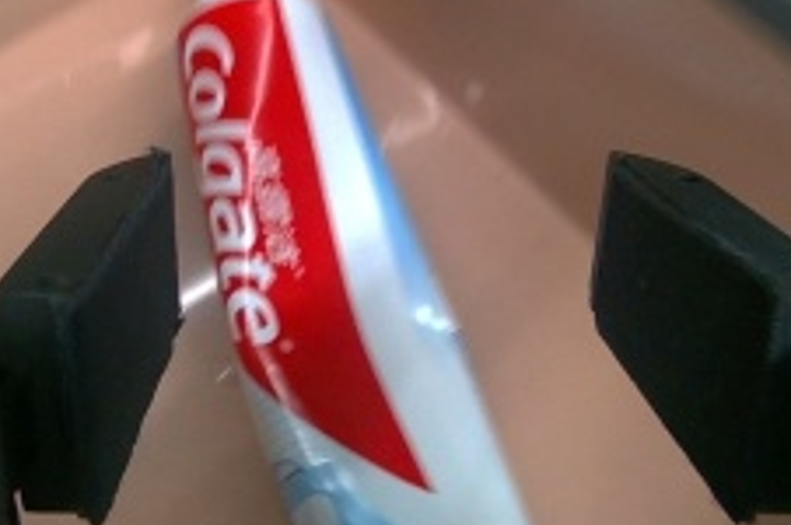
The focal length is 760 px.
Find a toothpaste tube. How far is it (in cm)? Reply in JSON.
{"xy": [362, 393], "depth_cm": 13.1}
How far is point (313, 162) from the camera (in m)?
0.14
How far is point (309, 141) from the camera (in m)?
0.14
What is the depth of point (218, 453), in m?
0.16
